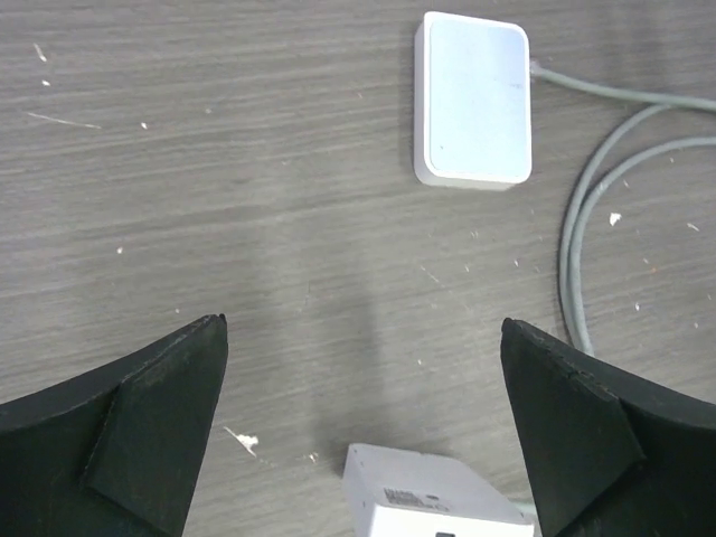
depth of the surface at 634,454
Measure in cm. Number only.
7.4

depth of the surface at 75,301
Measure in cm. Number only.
26.2

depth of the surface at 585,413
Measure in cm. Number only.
9.1

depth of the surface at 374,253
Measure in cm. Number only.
29.5

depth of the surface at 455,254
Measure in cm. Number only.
30.4

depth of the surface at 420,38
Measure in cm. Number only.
30.1

